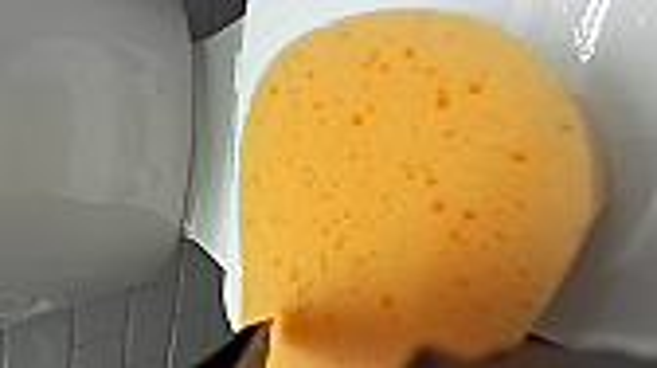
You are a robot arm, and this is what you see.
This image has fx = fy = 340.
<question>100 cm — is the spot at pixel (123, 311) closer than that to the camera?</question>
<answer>yes</answer>
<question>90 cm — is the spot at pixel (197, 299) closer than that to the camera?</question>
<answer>yes</answer>
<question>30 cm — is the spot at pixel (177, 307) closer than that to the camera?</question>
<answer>no</answer>
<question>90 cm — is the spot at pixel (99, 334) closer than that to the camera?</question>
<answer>yes</answer>
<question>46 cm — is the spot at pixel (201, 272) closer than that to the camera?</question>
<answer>no</answer>
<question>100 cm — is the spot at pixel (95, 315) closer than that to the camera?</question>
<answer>yes</answer>
